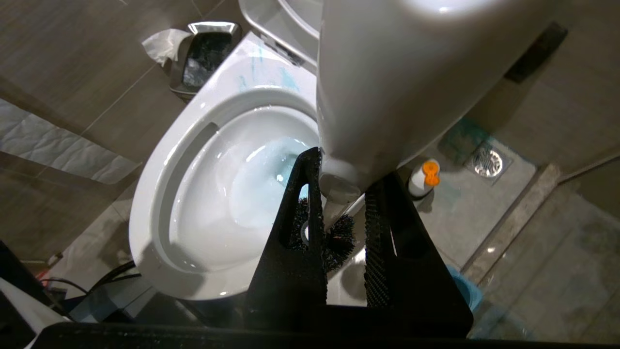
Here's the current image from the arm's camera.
the camera and the spot at pixel (x=194, y=116) less than 0.29 metres apart?

No.

Report the depth value at the spot at pixel (x=534, y=120).

Approximately 0.730 metres.

Pick the nearer of the spot at pixel (x=50, y=198) and the spot at pixel (x=499, y=313).

The spot at pixel (x=499, y=313).

In the actual world, the spot at pixel (x=542, y=133) is how far from the spot at pixel (x=194, y=116)?

About 0.795 metres, straight-line.

i need the depth for the spot at pixel (x=122, y=53)

I'd estimate 0.786 metres.

Depth to the spot at pixel (x=529, y=280), please.

Roughly 0.762 metres from the viewpoint.

Can you tell if the spot at pixel (x=542, y=133) is more than 1 metre away from the camera?

No.

